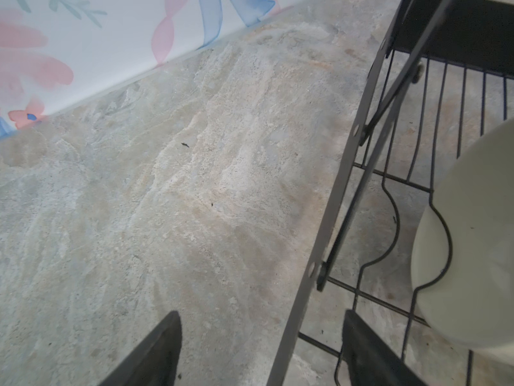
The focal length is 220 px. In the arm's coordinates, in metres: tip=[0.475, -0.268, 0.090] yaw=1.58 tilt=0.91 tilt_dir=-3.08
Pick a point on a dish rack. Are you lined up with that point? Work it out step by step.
Dish rack: at (509, 43)
Going straight down, the gripper lands at: (266, 317)
Gap right in the picture ≈ 0.193 m
Gap up in the picture ≈ 0.176 m
Picture right, in the arm's axes = (cos(yaw), sin(yaw)) = (cos(1.58), sin(1.58)) = (-0.009, 1.000)
Picture up, in the arm's axes = (-sin(yaw), cos(yaw)) = (-1.000, -0.009)
Move = gap right · picture right + gap up · picture up = 0.193 · (-0.009, 1.000) + 0.176 · (-1.000, -0.009) = (-0.178, 0.191) m
New position = tip + move = (0.475, -0.268) + (-0.178, 0.191) = (0.297, -0.077) m
Length of the move = √((-0.178)² + 0.191²) = 0.261 m
Lined up (within 0.02 m)? 0.261 ≥ 0.02, so no
